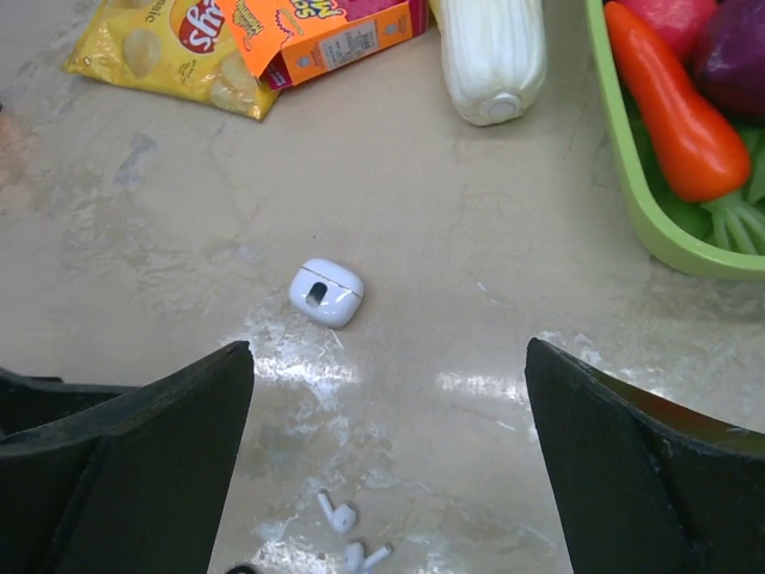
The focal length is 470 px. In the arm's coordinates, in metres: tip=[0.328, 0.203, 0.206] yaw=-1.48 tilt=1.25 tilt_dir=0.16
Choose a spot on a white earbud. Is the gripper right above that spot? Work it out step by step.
White earbud: pixel (378, 556)
Where the gripper would land: (447, 417)
Offset right in the picture ≈ -0.047 m
Offset up in the picture ≈ -0.086 m
Picture right, in the arm's axes = (cos(yaw), sin(yaw)) = (cos(-1.48), sin(-1.48)) = (0.091, -0.996)
Picture up, in the arm's axes = (-sin(yaw), cos(yaw)) = (0.996, 0.091)
Move = offset right × picture right + offset up × picture up = -0.047 × (0.091, -0.996) + (-0.086) × (0.996, 0.091) = (-0.090, 0.039) m
New position = tip + move = (0.328, 0.203) + (-0.090, 0.039) = (0.238, 0.242) m
Length of the move = √((-0.090)² + 0.039²) = 0.098 m
Lined up (within 0.02 m)? 0.098 ≥ 0.02, so no
